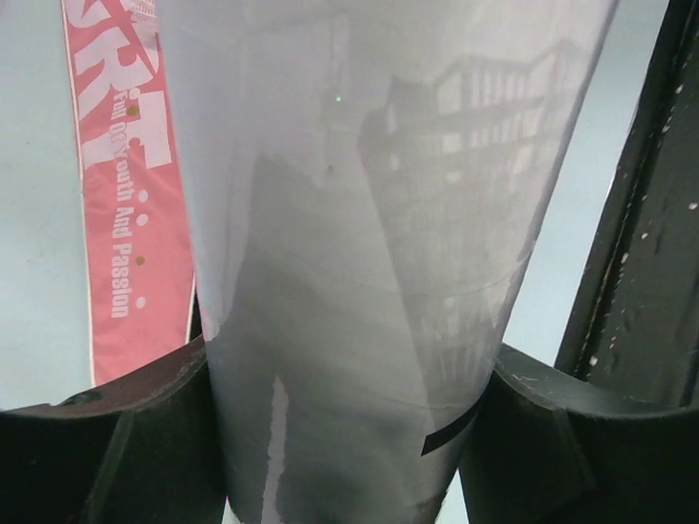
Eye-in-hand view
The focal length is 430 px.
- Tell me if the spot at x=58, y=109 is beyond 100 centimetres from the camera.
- No
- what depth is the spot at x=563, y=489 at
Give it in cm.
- 6.5 centimetres
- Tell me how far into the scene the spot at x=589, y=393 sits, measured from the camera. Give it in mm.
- 75 millimetres
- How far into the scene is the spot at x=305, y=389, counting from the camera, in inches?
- 2.8 inches
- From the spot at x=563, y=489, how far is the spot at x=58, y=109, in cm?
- 57.1 centimetres
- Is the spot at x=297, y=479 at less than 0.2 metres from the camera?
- Yes
